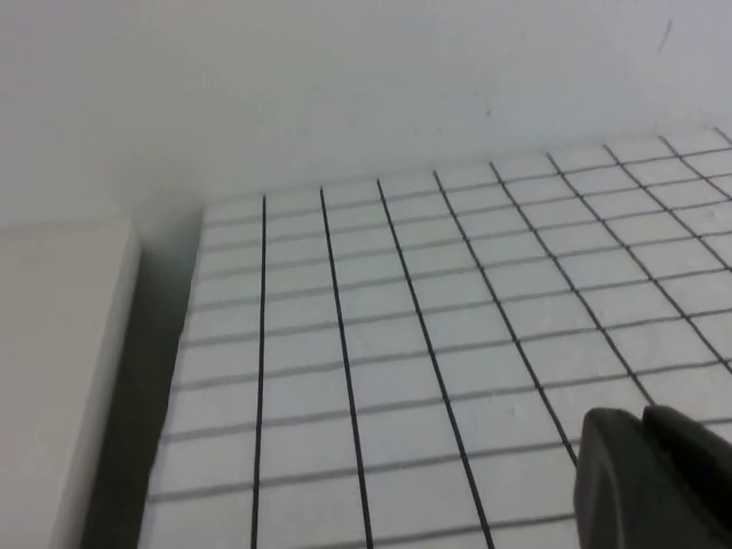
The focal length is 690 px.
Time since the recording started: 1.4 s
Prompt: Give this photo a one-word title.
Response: Grid

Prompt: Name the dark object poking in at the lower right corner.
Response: gripper finger

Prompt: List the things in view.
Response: gridded surface, pale wall, white slab-like object, dark gripper

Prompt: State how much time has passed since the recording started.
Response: 1.4 s have passed since the recording started.

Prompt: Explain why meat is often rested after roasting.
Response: Resting lets the juices settle back through the meat so that fewer run out when it is carved.

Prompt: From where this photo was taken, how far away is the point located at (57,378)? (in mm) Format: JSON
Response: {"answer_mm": 438}

